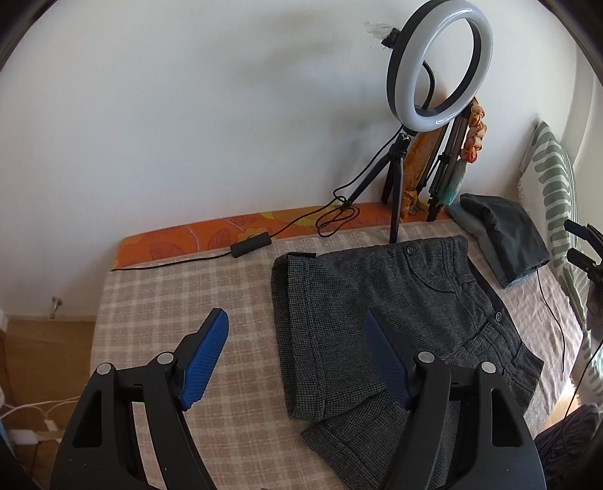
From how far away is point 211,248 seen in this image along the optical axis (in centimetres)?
39.2

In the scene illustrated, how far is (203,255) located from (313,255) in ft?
0.619

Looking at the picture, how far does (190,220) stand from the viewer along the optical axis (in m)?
0.433

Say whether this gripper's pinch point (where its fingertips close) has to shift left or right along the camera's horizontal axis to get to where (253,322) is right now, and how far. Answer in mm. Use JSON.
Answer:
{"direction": "left", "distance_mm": 60}

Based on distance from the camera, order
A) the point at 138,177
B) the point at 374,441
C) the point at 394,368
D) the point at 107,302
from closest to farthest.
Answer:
the point at 394,368 → the point at 374,441 → the point at 107,302 → the point at 138,177

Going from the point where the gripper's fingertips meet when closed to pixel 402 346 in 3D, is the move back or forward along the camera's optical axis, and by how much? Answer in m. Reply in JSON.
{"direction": "back", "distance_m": 0.054}

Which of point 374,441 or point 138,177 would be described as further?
point 138,177

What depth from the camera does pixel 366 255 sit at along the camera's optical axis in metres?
0.367

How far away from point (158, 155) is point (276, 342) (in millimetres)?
349

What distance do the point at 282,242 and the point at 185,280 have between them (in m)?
0.177

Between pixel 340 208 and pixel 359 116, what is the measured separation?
200mm

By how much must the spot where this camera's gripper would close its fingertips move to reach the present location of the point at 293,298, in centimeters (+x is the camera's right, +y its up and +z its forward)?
(-0.6, -3.0, 17.5)

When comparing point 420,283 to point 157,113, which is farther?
point 420,283

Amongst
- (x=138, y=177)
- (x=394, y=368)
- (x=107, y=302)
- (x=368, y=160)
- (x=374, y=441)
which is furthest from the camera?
(x=368, y=160)

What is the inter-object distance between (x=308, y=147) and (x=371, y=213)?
0.203 m

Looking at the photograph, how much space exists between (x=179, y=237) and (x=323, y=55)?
1.349 ft

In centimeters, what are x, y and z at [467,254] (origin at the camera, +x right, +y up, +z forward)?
(38.5, -1.0, 42.1)

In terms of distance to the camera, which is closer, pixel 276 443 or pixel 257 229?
pixel 276 443

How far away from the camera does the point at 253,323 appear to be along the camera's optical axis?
0.299 m

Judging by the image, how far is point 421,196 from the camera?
0.508 metres

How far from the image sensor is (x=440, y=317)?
0.294 m

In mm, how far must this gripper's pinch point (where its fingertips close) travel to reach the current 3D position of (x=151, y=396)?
93

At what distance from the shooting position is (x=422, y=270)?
361 millimetres

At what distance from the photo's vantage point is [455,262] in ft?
1.235

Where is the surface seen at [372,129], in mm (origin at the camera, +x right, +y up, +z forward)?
(142, 228, 381)

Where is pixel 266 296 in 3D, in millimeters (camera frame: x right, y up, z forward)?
(-45, -67, 328)

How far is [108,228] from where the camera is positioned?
0.376 metres
